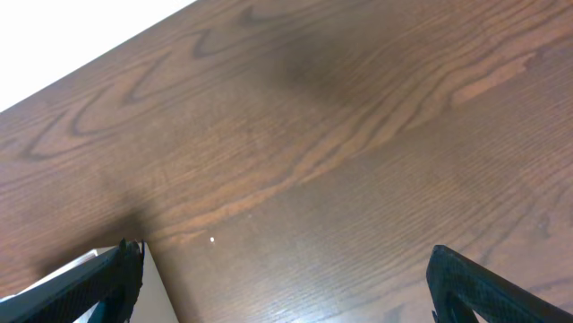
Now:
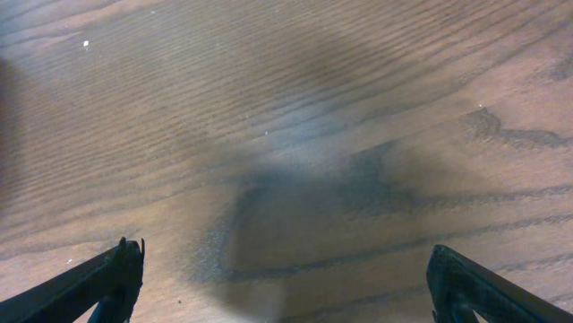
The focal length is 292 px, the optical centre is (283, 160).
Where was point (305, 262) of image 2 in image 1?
out of view
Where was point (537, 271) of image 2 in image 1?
out of view
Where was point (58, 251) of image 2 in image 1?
out of view
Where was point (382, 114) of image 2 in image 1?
[396, 288]
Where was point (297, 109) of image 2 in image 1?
[352, 286]
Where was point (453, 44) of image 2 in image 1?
[429, 244]
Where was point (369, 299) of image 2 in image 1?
out of view
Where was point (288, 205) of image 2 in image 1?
out of view
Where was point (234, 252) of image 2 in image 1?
out of view
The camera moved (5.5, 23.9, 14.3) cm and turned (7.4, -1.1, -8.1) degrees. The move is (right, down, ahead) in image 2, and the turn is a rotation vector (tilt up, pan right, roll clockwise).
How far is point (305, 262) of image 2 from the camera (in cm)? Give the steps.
In image 1: out of view, so can't triangulate
Depth ≈ 15.1 cm
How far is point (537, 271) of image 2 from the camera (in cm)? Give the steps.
In image 1: out of view, so can't triangulate
Depth ≈ 13.3 cm
